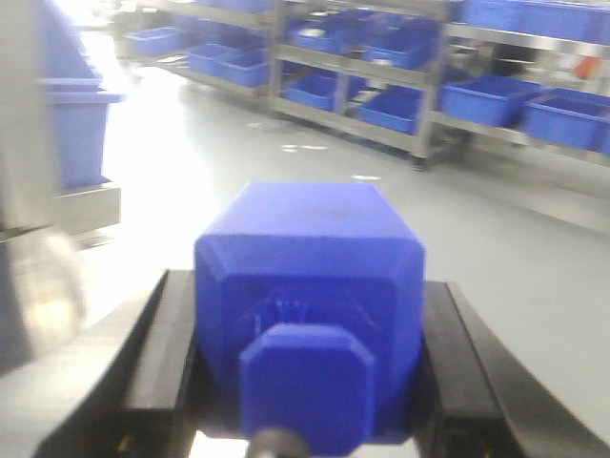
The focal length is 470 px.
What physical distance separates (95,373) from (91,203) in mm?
760

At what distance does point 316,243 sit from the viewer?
0.087 meters

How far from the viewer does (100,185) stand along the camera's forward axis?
776mm

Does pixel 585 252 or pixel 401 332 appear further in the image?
pixel 585 252

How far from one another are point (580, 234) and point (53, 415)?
2689 mm

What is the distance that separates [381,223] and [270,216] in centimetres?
2.3

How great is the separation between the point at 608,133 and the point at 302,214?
258.9 centimetres

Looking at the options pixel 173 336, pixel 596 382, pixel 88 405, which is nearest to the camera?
pixel 88 405

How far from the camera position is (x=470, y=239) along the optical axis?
223.5cm

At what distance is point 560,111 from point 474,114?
1.384 ft

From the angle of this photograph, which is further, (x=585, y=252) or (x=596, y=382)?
(x=585, y=252)

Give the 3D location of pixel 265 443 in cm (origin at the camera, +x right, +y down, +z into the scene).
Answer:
(-0.5, 3.7, 7.5)

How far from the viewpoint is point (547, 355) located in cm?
157.4

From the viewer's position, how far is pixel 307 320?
0.081m

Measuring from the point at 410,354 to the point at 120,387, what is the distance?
5.1cm

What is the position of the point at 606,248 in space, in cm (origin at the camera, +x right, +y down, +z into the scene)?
(146.0, 19.0, 221.8)

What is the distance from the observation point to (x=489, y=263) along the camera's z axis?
2052mm

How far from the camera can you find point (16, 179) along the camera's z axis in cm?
56.5

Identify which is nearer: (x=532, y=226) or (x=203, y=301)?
(x=203, y=301)

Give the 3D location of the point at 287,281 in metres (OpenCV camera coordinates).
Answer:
(-0.001, 0.013, 0.081)

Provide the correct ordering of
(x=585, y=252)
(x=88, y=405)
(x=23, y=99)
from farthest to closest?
(x=585, y=252), (x=23, y=99), (x=88, y=405)

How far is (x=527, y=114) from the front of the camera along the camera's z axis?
2.430m

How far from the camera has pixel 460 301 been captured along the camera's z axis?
11.5 cm
